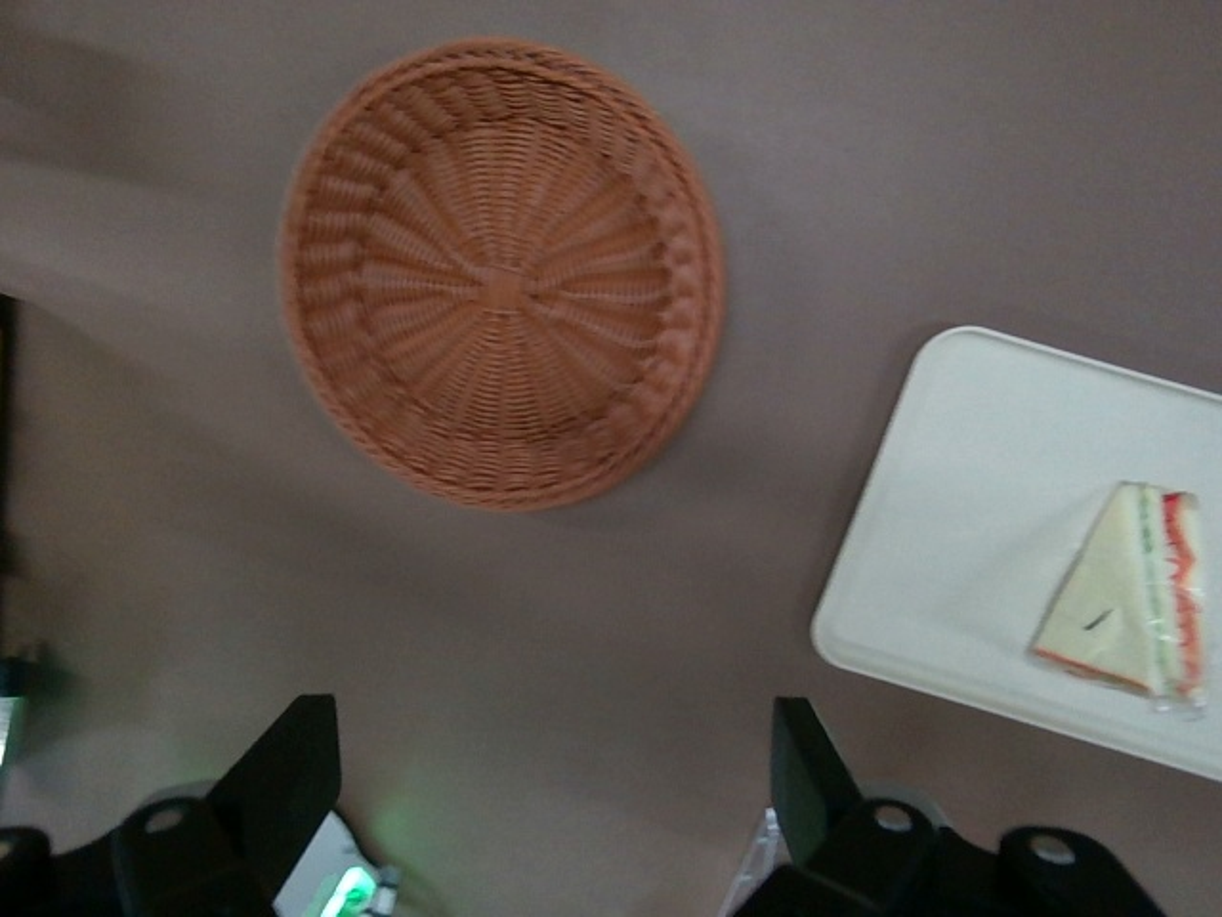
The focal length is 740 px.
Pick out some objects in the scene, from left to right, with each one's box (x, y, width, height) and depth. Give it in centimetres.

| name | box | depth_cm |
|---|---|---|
| brown wicker basket | [281, 40, 443, 470] | 50.2 |
| white tray | [811, 327, 411, 452] | 51.1 |
| wrapped sandwich | [1033, 481, 174, 226] | 51.6 |

